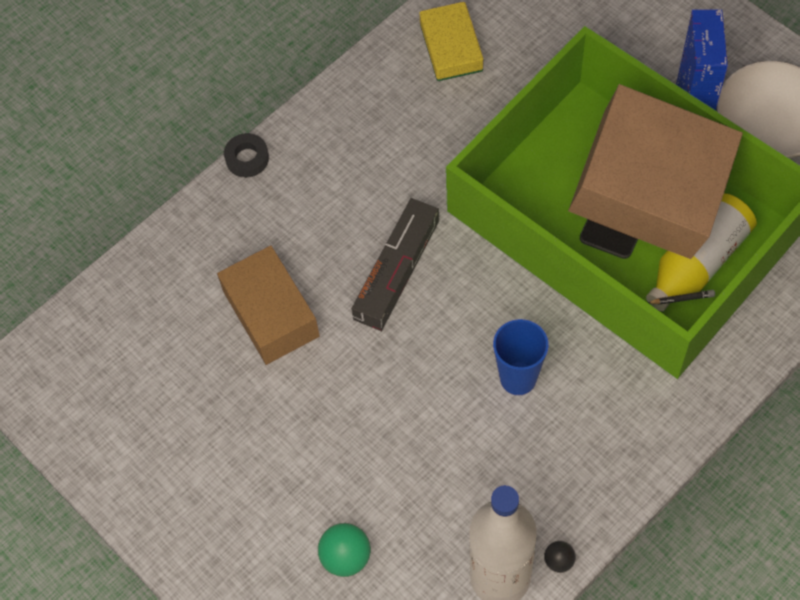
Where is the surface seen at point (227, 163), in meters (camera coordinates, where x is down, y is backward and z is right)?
(-0.195, -2.103, -0.247)

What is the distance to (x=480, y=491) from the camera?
6.196ft

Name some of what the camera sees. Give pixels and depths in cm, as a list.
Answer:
- ball (559, 556): 180.6 cm
- pen (683, 297): 193.9 cm

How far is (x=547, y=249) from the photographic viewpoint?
193.1cm

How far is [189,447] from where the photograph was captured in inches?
76.10

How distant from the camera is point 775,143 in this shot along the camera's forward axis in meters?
2.094

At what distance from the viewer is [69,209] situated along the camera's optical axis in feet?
9.244

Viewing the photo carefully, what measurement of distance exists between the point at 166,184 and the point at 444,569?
124.3cm

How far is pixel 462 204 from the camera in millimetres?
2018

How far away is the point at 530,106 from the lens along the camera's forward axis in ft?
6.738

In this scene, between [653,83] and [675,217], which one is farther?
[653,83]

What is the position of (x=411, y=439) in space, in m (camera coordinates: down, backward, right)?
(0.182, -1.924, 0.015)

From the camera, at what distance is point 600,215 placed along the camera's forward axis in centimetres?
192.4

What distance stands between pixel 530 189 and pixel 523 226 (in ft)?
0.531

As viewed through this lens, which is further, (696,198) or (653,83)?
(653,83)

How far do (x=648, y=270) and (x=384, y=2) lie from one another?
1.198 metres

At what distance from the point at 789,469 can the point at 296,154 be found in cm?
103.8

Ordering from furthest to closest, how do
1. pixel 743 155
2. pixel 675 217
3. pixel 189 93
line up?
1. pixel 189 93
2. pixel 743 155
3. pixel 675 217
